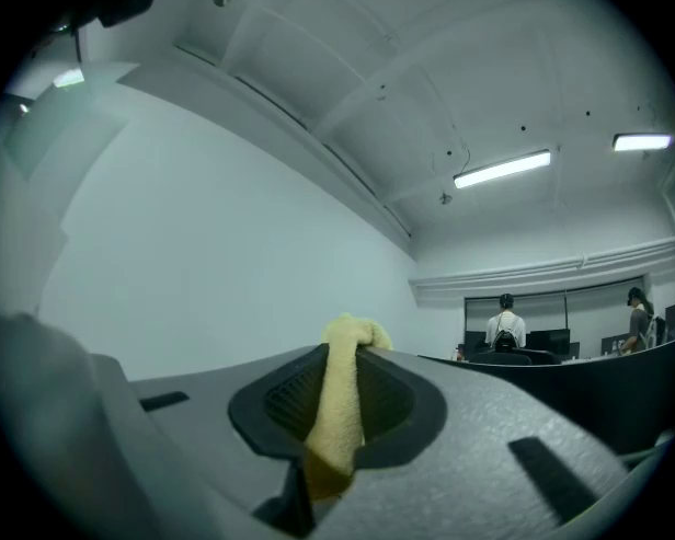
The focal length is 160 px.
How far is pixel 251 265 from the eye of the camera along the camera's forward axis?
1.11m

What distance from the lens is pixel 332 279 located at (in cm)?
162.4

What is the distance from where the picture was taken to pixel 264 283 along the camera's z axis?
1.16 meters

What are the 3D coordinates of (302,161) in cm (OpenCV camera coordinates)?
(-44.9, -139.7, 187.0)

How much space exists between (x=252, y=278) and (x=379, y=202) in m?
2.48

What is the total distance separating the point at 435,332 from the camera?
2.72 metres

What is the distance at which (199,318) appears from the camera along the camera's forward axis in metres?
0.83

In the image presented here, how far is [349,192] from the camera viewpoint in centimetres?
239.7

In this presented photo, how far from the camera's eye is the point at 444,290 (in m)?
2.81

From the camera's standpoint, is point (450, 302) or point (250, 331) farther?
point (450, 302)

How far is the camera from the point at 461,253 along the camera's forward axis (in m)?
2.59

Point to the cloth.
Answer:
(342, 416)

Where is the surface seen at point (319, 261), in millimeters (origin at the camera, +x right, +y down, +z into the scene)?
(-171, -82, 1545)

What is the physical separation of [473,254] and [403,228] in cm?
147.9

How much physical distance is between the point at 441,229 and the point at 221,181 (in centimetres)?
360.3

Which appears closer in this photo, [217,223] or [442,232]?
[217,223]

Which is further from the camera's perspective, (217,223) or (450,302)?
(450,302)

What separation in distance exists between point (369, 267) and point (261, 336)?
4.816ft
